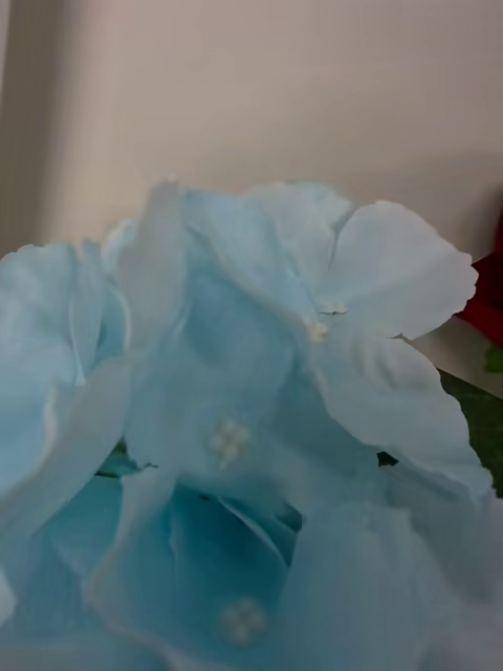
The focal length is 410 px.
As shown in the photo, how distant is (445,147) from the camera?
0.420 ft

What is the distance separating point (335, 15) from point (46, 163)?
0.332 ft

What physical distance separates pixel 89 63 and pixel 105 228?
0.166 ft

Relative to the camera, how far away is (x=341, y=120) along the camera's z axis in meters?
0.128

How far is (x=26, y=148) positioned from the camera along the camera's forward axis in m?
0.131

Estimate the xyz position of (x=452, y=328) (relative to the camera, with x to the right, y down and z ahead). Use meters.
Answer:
(0.068, -0.002, 0.137)

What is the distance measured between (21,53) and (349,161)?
0.108m

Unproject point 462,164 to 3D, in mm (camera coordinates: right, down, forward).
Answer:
(67, -54, 129)

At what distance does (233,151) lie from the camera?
13.0 cm

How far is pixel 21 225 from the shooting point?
0.135m

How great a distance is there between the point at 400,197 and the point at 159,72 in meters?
0.085

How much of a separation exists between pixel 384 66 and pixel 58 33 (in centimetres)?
10.1

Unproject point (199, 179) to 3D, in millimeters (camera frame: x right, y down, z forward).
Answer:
(-16, -50, 132)

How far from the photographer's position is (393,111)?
0.416 feet

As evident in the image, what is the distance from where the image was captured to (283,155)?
0.130m

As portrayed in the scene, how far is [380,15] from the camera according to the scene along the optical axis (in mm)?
123

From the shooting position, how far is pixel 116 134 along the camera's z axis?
0.427ft

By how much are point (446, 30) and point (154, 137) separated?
0.311 feet
